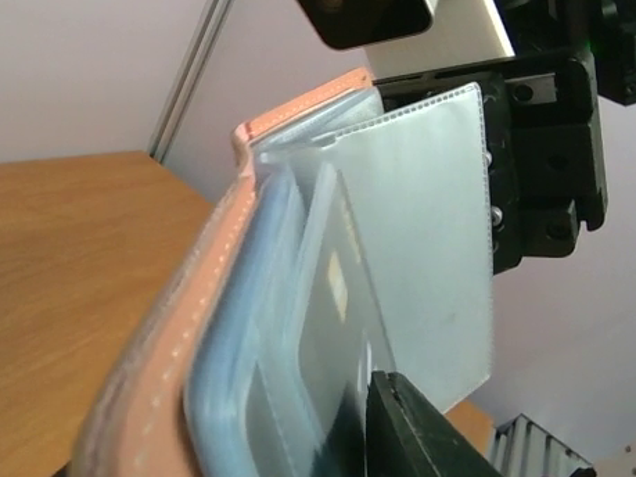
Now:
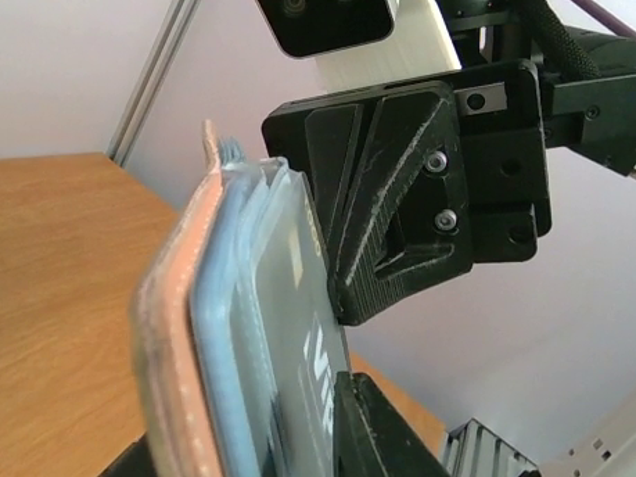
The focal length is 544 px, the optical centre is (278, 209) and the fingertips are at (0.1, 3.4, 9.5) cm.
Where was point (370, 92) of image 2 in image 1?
[418, 82]
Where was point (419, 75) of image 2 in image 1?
[469, 62]
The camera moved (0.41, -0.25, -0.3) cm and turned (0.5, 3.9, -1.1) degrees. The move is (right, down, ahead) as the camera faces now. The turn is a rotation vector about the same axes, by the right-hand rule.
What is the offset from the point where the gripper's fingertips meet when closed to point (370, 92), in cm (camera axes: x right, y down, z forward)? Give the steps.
Match in image 1: (418, 82)
Lens distortion: too large to triangulate
Estimated depth ≈ 19.5 cm
Right of the camera = (x - centre x) × depth / focal length = (370 - 278) × 19.5 / 544 = 3.3 cm
Down from the camera = (y - centre y) × depth / focal length = (92 - 209) × 19.5 / 544 = -4.2 cm
From the fingertips = (right, down, depth) - fingertips = (3.3, -4.2, 19.5) - (0.1, 3.4, 9.5) = (3.2, -7.6, 10.0) cm
Between the fingers? no
